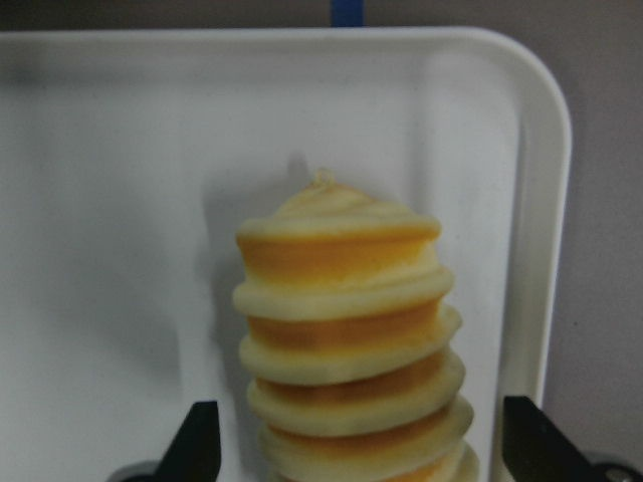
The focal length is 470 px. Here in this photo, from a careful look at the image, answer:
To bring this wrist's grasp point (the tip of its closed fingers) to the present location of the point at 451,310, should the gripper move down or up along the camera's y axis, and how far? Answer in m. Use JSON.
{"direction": "up", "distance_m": 0.036}

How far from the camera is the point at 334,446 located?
0.415 ft

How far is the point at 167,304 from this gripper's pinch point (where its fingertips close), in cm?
7.5

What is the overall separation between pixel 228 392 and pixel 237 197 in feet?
0.234

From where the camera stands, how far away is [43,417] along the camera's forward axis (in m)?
0.172

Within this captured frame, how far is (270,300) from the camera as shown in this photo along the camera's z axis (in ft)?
0.396

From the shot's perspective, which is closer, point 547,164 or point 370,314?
point 370,314

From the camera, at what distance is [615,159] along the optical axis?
150 mm

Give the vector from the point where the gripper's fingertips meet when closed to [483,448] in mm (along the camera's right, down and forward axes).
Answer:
(48, 20, 14)

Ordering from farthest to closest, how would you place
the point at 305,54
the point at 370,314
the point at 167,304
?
the point at 167,304 → the point at 305,54 → the point at 370,314

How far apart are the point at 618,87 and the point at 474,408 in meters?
0.118

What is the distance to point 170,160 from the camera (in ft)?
0.491

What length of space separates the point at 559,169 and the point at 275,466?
12.3 cm

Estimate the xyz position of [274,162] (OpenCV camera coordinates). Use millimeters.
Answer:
(-16, -25, 150)

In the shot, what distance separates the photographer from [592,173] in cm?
15.1

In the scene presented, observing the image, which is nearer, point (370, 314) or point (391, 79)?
point (370, 314)

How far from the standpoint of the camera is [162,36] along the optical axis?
0.448 feet

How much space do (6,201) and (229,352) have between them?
0.293ft

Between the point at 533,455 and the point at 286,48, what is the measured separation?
0.434ft

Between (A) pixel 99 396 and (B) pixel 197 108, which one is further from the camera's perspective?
(A) pixel 99 396

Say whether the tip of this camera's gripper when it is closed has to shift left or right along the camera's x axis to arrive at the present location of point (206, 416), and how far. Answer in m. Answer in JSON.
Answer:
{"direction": "left", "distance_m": 0.045}

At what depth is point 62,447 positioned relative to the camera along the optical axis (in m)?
0.175

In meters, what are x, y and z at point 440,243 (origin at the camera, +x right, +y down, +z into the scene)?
(0.039, 0.001, 0.156)

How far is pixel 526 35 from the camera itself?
0.465 feet

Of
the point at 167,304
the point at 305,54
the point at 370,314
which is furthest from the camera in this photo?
the point at 167,304

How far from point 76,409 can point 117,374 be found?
0.022 m

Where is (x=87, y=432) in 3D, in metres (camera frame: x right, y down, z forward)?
(-0.088, 0.071, 0.173)
